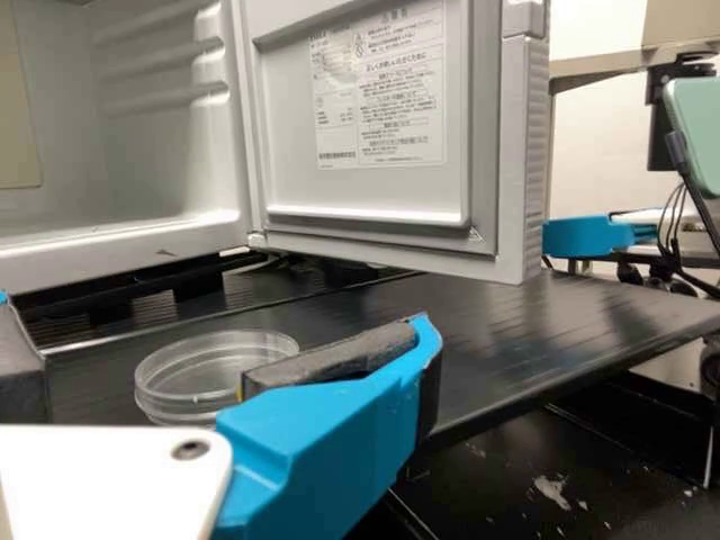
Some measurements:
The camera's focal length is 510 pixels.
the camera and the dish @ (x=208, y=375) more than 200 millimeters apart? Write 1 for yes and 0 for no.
1
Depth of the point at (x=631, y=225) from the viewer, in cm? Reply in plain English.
From where the picture was taken, the point at (x=631, y=225) is about 39.6 centimeters away.
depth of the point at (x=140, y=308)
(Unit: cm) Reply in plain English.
Looking through the camera, the point at (x=140, y=308) is about 48.9 centimeters away.
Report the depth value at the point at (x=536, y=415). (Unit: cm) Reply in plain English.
The estimated depth of the point at (x=536, y=415) from the camera is 54.4 centimeters.
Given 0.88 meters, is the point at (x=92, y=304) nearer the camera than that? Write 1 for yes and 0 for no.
1
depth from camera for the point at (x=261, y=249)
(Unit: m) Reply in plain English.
The estimated depth of the point at (x=261, y=249) from the camera is 0.583 meters.
